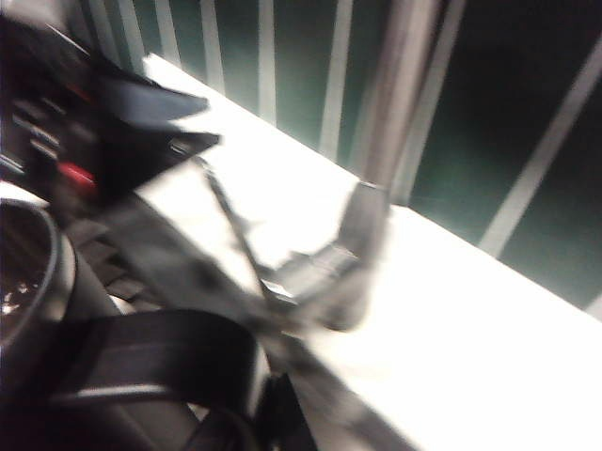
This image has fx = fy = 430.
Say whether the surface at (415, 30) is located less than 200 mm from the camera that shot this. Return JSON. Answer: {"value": true}
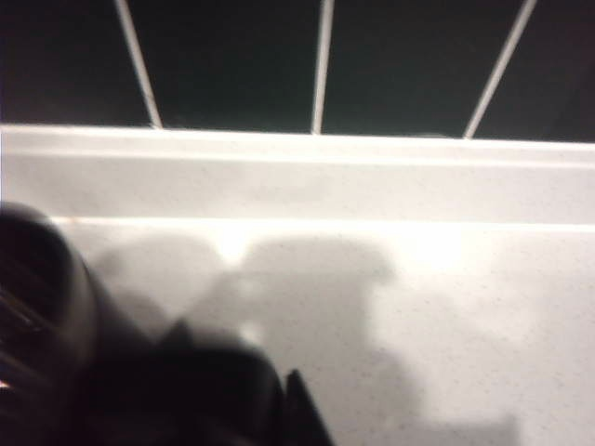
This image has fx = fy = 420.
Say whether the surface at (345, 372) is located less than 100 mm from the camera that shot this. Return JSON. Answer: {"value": false}
